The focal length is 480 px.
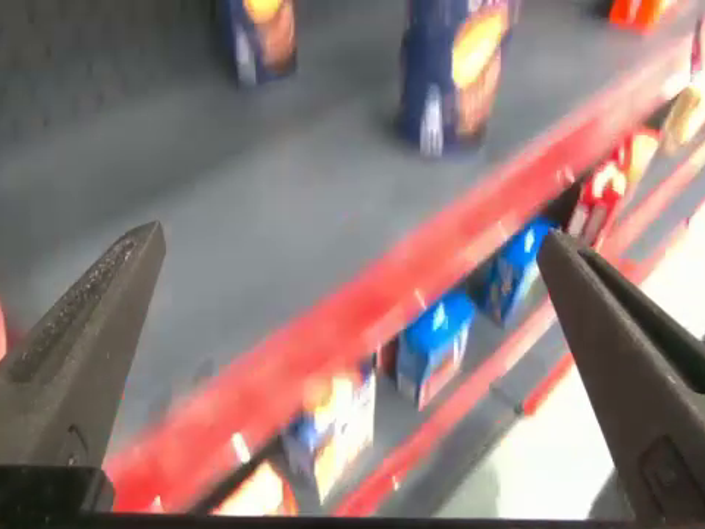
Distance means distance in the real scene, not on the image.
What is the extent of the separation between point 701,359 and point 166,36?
46.0 cm

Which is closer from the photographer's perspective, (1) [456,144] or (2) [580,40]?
(1) [456,144]

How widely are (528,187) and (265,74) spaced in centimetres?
24.9

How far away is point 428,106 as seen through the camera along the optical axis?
0.348 m

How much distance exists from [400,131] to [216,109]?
0.515 ft

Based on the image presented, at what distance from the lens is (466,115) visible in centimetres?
35.5

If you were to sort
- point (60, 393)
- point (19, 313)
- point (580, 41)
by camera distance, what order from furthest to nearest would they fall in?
point (580, 41) > point (19, 313) > point (60, 393)

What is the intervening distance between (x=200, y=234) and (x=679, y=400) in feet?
0.872

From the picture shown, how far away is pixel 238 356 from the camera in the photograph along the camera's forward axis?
242 millimetres

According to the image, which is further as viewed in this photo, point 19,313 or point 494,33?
point 494,33

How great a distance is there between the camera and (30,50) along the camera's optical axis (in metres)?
0.347

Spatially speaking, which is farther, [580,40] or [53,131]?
[580,40]

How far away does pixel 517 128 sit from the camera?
0.409 metres

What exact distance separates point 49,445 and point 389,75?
0.440 metres

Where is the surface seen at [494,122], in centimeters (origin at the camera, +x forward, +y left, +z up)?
(41.3, -11.8, 11.9)

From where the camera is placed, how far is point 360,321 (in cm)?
28.7

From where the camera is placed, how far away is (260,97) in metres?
0.418

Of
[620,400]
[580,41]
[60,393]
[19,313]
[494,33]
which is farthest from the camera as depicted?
[580,41]

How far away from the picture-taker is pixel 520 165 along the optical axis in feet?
1.237

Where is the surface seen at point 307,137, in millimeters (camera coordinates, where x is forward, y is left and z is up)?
(376, 36, 100)

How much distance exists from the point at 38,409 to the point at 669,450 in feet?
0.333

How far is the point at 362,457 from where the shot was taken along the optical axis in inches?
23.03

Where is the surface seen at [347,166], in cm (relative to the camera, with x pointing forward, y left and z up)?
(35.1, 0.4, 7.1)
